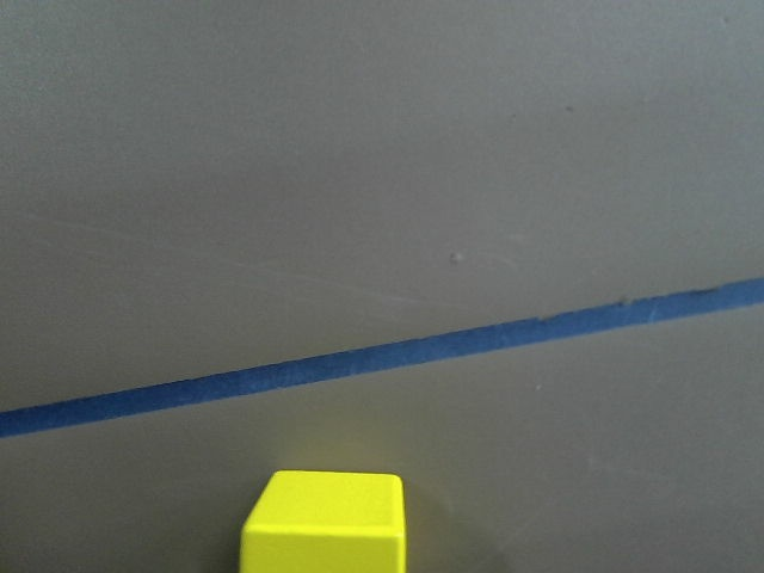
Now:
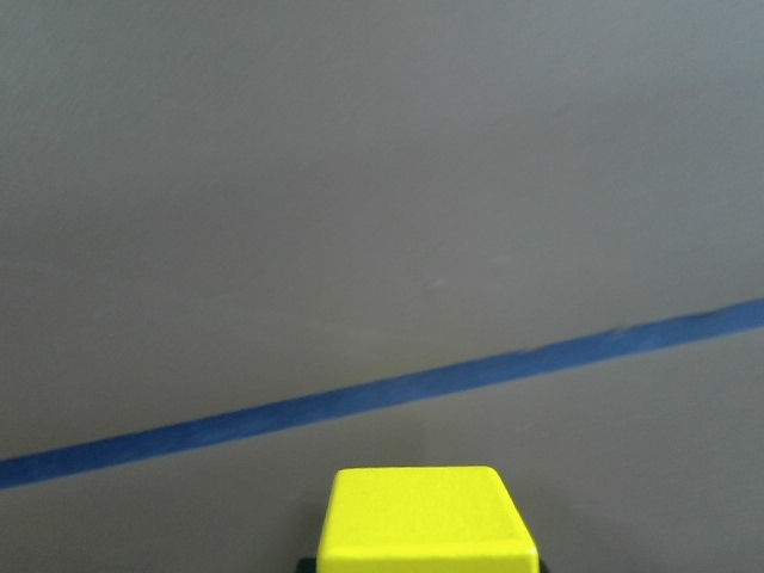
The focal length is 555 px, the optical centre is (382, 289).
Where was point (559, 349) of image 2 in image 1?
[572, 317]
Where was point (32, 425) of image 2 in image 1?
[100, 369]
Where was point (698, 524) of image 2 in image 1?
[696, 483]
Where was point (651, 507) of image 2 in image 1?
[652, 465]
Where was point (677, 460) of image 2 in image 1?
[678, 423]
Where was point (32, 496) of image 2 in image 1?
[97, 432]
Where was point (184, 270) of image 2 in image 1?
[239, 235]
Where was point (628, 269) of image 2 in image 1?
[637, 246]
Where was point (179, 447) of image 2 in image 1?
[229, 393]
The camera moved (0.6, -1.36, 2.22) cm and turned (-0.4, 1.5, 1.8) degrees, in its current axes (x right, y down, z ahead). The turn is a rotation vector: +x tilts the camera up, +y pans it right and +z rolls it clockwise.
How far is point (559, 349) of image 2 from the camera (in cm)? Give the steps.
In image 1: (572, 317)
Lens distortion: small
Corrected for the turn = (572, 317) rotated by (0.4, -1.5, -1.8) degrees = (557, 307)
Parallax in y = 307 − 349 = -42 px
Pixels from centre = 307 − 289 = 18 px
Depth = (focal length × move down − pixels from centre × move ahead) / parallax = (555 × (-1.36) − 18 × 2.22) / (-42) = (-754.8 − 39.96) / (-42) = -794.76 / (-42) = 18.9 cm
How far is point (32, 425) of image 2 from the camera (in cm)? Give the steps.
In image 1: (100, 369)
Lens distortion: small
Corrected for the turn = (100, 369) rotated by (0.4, -1.5, -1.8) degrees = (84, 375)
Parallax in x = 84 − 32 = 52 px
Pixels from centre = 84 − 382 = -298 px
Depth = (focal length × move right − pixels from centre × move ahead) / parallax = (555 × 0.6 − (-298) × 2.22) / 52 = (333 − (-661.56)) / 52 = 994.56 / 52 = 19.1 cm
